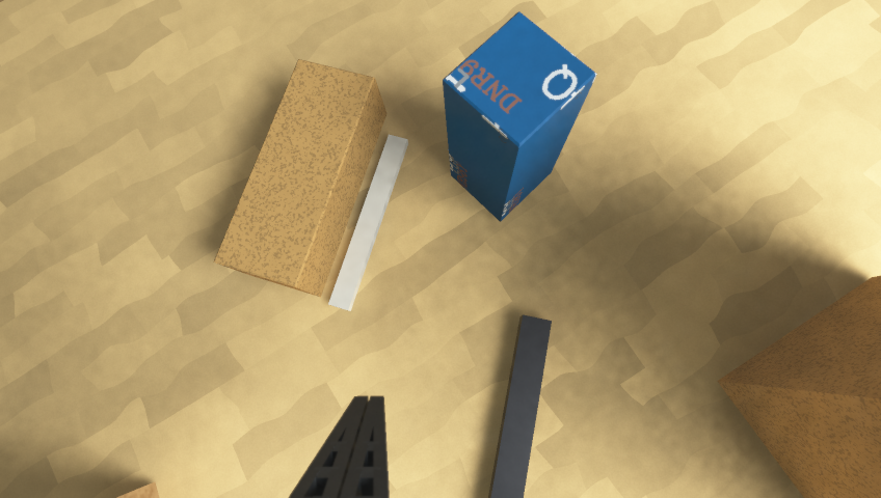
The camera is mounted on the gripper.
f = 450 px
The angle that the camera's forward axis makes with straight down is 13°.
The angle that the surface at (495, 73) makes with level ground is 0°.
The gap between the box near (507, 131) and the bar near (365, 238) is 3 cm.
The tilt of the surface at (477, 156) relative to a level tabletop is 90°.
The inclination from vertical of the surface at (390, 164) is 90°.
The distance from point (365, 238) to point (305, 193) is 4 cm.
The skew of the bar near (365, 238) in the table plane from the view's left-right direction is 73°.
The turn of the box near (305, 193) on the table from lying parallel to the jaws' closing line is 72°.
